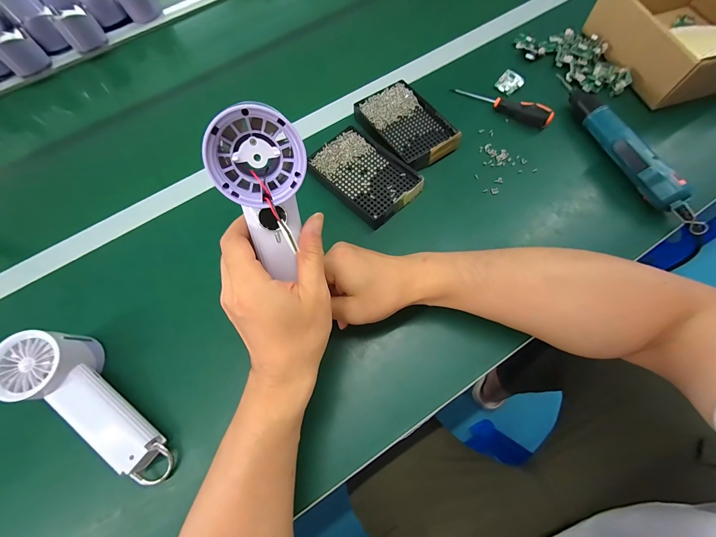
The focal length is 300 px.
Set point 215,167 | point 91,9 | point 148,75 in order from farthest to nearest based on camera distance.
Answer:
point 148,75 → point 91,9 → point 215,167

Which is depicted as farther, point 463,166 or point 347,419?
point 463,166

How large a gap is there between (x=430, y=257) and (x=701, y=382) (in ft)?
0.758

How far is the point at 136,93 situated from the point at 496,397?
1230mm

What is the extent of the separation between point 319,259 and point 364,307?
6.5 centimetres

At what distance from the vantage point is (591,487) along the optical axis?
0.394 meters

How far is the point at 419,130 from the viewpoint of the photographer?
0.428 metres

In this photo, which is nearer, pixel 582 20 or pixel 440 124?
pixel 440 124

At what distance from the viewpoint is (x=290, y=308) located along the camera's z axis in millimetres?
221

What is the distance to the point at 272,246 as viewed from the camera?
24.0 centimetres

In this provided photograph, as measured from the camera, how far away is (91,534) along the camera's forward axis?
0.280 meters

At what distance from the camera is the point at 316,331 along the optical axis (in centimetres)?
23.2

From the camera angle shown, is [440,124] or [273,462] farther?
[440,124]

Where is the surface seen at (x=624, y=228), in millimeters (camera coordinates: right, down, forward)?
(335, -50, 377)

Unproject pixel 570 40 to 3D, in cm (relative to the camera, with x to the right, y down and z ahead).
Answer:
(34.2, -36.7, 48.4)

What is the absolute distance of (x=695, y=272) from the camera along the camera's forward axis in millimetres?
1286

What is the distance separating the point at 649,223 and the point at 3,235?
1292 millimetres

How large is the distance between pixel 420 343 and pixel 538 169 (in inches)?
11.40

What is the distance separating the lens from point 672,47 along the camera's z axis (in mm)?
385

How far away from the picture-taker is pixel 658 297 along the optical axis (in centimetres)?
25.5

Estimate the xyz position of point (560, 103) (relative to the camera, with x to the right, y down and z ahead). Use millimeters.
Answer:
(292, -238, 434)

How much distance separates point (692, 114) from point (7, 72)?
113.2 cm

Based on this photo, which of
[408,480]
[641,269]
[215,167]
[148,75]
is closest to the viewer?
[215,167]
